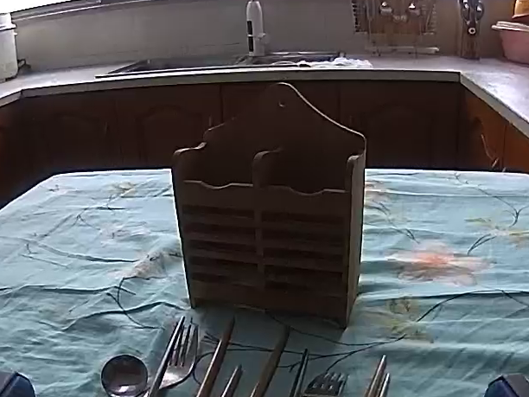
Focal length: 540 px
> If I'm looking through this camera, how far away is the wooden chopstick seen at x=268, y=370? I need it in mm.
The depth is 376 millimeters.
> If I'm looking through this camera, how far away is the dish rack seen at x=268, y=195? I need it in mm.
The depth is 405 millimeters.
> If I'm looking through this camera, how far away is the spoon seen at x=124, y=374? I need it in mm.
The depth is 367 millimeters.
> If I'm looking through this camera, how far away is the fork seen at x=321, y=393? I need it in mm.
The depth is 351 millimeters.
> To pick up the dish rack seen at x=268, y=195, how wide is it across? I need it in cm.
roughly 15.0 centimeters
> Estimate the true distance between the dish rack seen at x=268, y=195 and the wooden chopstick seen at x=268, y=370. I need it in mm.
Roughly 131 millimeters in a straight line.
